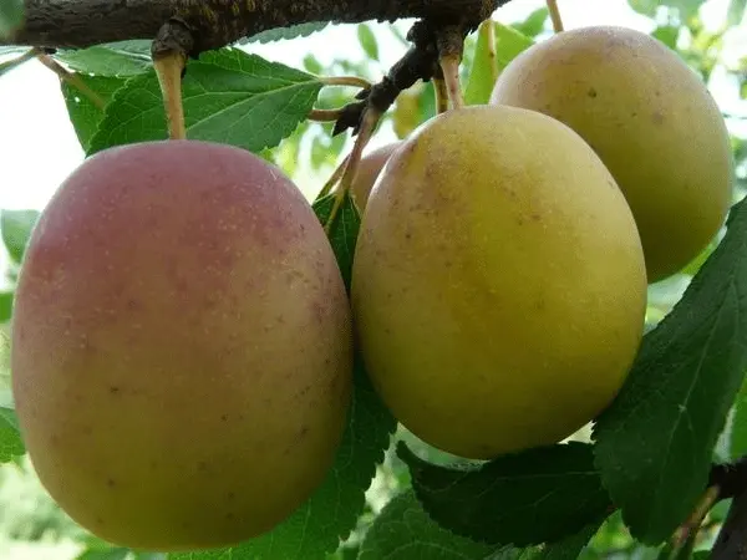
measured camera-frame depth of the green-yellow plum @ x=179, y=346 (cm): 17.4
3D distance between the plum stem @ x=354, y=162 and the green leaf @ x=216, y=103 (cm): 2.4
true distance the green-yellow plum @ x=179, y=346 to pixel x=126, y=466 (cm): 1.5
